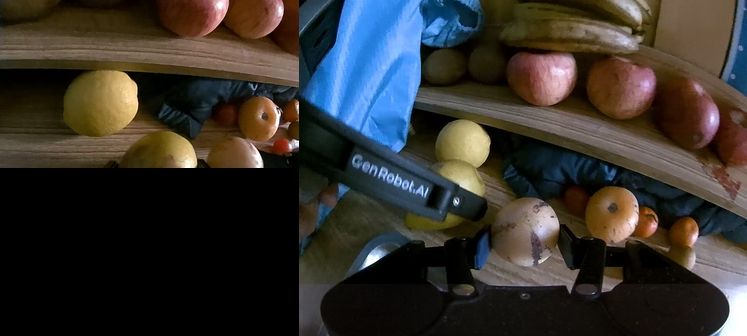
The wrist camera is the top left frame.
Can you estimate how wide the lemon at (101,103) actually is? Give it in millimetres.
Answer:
The lemon at (101,103): about 57 mm.
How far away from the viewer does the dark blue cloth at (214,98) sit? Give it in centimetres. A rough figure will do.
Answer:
About 21 cm from the camera.
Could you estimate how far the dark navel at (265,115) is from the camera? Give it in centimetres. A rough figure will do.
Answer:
Roughly 21 cm.
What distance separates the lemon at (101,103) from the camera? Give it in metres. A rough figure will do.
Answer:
Estimated at 0.15 m.
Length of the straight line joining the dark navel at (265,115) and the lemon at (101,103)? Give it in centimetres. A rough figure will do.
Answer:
Looks like 16 cm.
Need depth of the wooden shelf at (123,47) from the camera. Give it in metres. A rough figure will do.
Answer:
Around 0.16 m.
